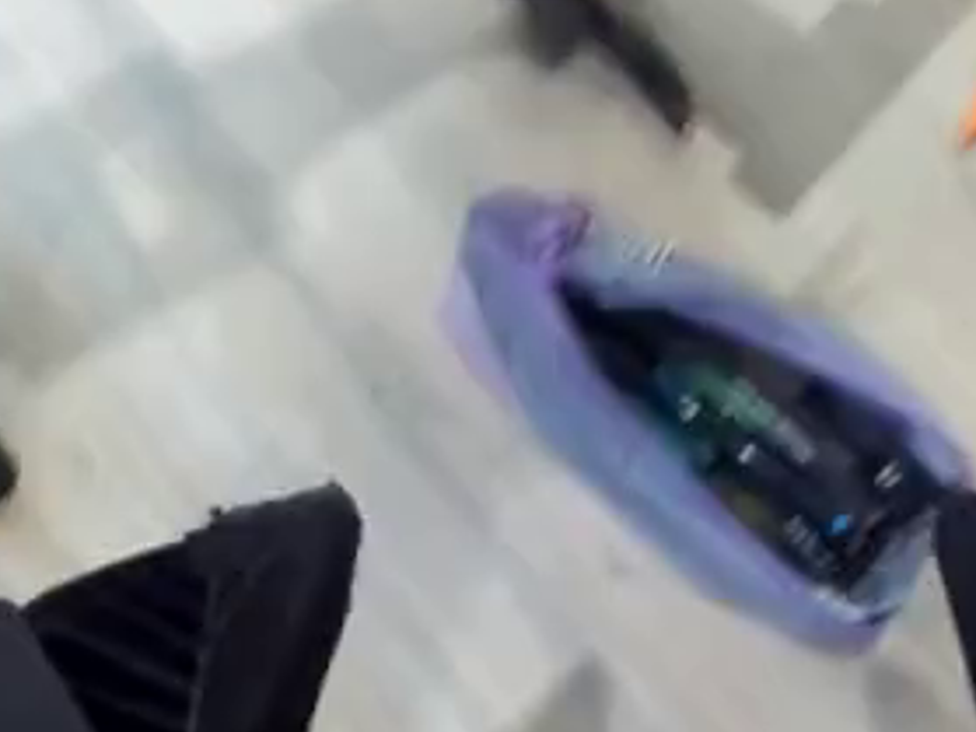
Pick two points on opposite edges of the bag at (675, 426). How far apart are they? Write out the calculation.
Real span ~ 10.4 cm
Edges: (624, 521), (751, 287)
Span in pixels = sqrt((751 - 624)**2 + (521 - 287)**2) = 266 px
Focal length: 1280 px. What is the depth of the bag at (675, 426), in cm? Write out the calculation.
Distance from the camera = focal length * real span / span in pixels = 1280 * 10.4 / 266 = 50.0 cm
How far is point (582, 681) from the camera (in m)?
0.51
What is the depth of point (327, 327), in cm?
53.2
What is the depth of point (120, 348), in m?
0.53
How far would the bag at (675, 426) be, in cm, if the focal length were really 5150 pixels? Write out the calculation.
Distance from the camera = focal length * real span / span in pixels = 5150 * 10.4 / 266 = 201.4 cm
